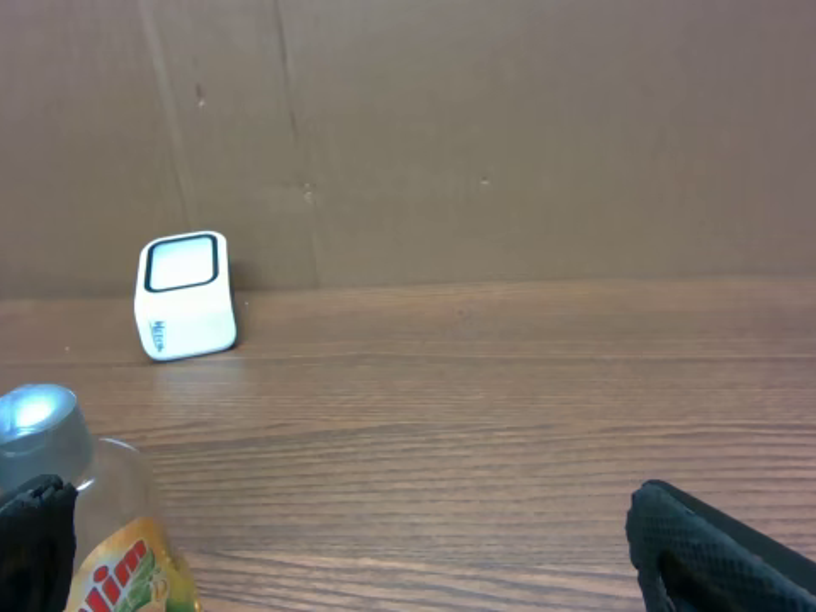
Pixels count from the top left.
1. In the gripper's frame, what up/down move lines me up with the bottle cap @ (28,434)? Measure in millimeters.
Down by 43mm.
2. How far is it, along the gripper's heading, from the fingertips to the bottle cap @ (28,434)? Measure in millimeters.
Roughly 74mm.
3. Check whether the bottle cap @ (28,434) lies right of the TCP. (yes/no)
No.
